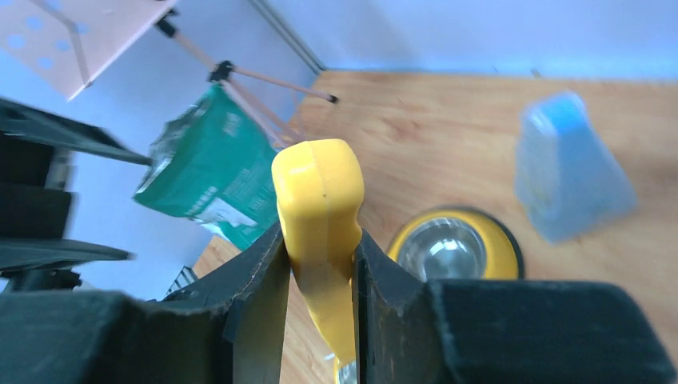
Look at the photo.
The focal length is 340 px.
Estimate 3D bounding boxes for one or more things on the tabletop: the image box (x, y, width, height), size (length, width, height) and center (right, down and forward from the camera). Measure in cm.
- light blue plastic bottle: [515, 92, 122, 151]; [12.0, 7.2, 20.4]; [26.0, -1.2, 39.1] cm

